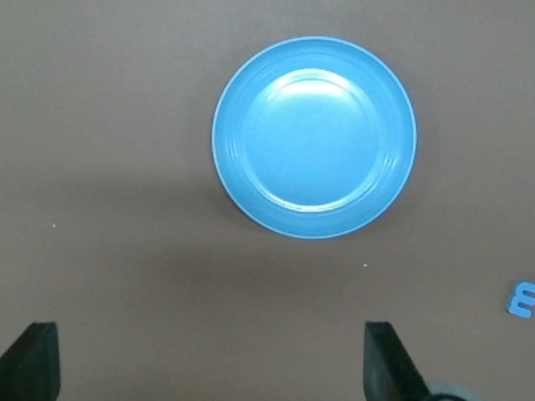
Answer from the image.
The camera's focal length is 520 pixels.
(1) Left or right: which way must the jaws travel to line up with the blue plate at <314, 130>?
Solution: right
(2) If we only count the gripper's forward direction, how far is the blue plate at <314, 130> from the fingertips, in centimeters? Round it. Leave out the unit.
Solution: 36
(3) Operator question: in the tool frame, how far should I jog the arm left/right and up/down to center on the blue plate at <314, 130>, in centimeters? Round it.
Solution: 8 to the right, then 4 up
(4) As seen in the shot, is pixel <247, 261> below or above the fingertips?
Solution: above
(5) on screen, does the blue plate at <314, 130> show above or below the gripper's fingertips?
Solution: above
